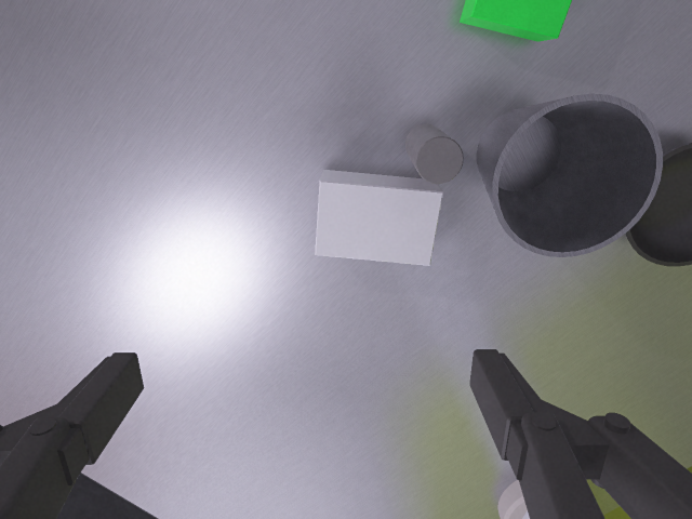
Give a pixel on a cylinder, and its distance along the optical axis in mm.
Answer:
[434,154], 241 mm

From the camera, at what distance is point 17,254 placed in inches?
13.51

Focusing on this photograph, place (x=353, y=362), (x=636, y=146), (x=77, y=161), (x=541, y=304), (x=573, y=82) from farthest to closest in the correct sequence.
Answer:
1. (x=353, y=362)
2. (x=541, y=304)
3. (x=77, y=161)
4. (x=573, y=82)
5. (x=636, y=146)

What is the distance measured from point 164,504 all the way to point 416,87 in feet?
1.504

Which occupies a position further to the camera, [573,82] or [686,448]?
[686,448]

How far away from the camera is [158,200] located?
1.058ft

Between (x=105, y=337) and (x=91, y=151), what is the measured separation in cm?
15.6

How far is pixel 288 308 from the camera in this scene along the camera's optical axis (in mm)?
355

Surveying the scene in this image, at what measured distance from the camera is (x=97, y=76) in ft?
0.952

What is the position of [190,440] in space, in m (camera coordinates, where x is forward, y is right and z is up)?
(0.414, -0.146, -0.170)

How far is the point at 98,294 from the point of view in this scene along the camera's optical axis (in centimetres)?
35.5

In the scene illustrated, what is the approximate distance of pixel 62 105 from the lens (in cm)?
29.8

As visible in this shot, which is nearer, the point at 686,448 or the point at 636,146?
the point at 636,146

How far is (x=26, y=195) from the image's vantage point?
0.324 meters

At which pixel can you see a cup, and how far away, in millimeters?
[570, 172], 285 millimeters

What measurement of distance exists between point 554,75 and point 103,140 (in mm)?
305

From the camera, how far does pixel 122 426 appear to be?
1.343 ft

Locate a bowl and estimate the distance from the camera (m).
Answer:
(668, 214), 0.311 m

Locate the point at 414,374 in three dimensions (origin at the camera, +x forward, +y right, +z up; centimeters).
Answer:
(37.6, 5.9, -9.8)

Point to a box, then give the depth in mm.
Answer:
(376,217), 286 mm

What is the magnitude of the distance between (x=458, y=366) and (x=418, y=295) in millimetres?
76
